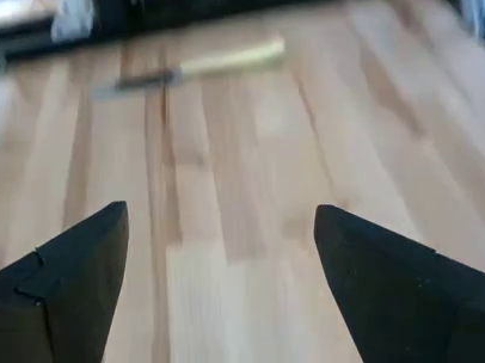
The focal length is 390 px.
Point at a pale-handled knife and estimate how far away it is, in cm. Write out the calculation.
Pixel: (253, 56)
Endpoints: (95, 96), (283, 47)
Size in the image = sqrt((283 - 95)**2 + (96 - 47)**2) = 194 px
Actual size ~ 20.3 cm
Distance = focal length * actual size / size in the image = 390 * 20.3 / 194 = 40.8 cm
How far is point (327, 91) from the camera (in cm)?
36.1
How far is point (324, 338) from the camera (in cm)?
23.3
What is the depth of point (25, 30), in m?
0.496
